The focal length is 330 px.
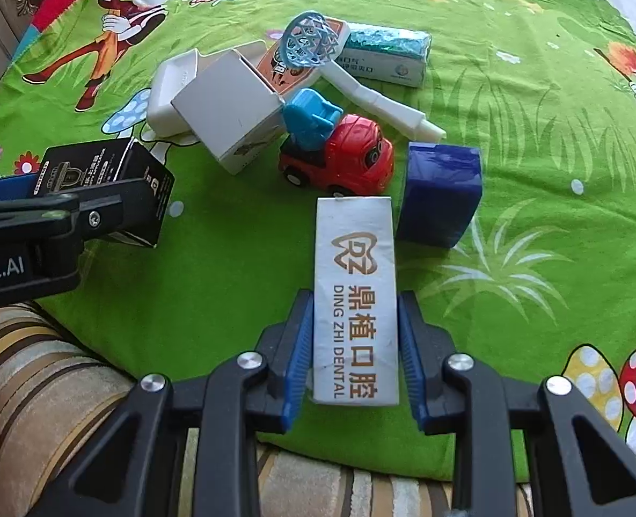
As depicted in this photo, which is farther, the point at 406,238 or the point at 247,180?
the point at 247,180

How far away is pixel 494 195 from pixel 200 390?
16.0 centimetres

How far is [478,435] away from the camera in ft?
0.182

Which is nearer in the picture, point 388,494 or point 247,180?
point 388,494

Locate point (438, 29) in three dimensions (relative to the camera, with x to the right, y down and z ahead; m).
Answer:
(0.095, -0.187, 0.210)

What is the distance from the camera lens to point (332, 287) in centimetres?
12.0

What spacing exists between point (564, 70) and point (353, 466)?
0.319 meters

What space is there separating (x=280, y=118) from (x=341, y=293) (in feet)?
0.280

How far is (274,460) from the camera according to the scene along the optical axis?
0.122 metres

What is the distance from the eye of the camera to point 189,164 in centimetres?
17.9

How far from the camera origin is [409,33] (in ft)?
0.541

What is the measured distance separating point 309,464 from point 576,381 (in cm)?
13.0

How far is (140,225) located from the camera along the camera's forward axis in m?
0.136

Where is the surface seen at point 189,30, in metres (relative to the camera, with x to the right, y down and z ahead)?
(-0.130, -0.207, 0.241)

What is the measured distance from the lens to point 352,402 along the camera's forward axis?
108 millimetres

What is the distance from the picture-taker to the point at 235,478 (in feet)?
0.167

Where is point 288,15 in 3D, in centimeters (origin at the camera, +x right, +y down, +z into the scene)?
(-3.2, -20.8, 22.9)

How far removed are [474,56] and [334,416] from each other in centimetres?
25.2

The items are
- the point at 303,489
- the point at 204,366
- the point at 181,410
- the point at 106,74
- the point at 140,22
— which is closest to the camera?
the point at 181,410

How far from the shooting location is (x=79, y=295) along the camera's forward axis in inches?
6.33

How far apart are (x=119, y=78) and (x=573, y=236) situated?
36.5 cm

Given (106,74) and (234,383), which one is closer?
(234,383)

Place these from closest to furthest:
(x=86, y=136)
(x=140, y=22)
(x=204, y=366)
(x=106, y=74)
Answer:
(x=204, y=366) < (x=86, y=136) < (x=106, y=74) < (x=140, y=22)
